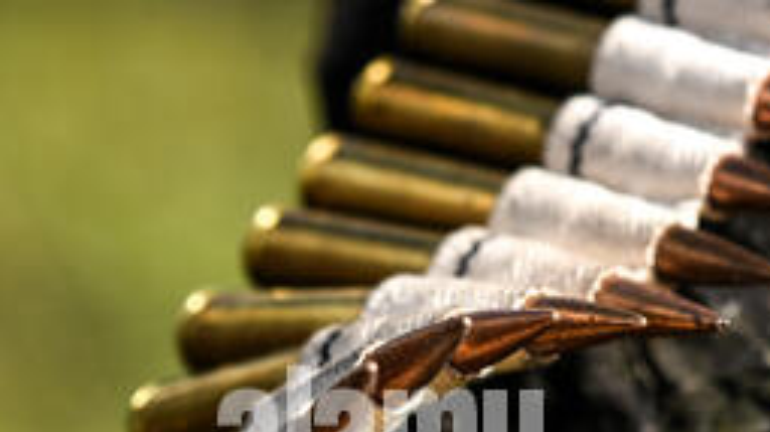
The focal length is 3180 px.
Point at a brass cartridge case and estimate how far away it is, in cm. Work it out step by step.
Location: (451, 113)
Opposite edges: (354, 89), (545, 134)
Size in pixels = sqrt((545 - 354)^2 + (134 - 89)^2) = 196 px
Actual size ≈ 3.2 cm
Depth = focal length * actual size / size in pixels = 3180 * 3.2 / 196 = 51.9 cm
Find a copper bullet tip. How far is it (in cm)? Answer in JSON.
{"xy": [765, 188], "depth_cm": 48.6}
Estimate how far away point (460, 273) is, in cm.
49.1
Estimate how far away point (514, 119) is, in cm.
51.8
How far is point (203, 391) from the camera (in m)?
0.504
